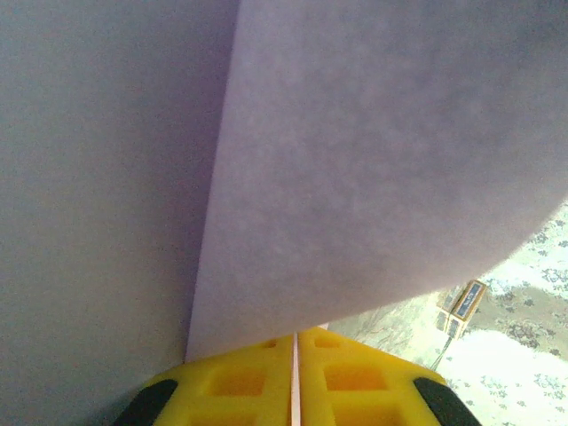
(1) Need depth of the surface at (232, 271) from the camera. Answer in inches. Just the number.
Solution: 2.5
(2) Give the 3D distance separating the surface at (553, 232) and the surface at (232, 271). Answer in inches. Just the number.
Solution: 26.1
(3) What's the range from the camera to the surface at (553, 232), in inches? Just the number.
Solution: 22.0
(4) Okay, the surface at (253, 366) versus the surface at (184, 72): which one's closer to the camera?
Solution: surface at (184, 72)
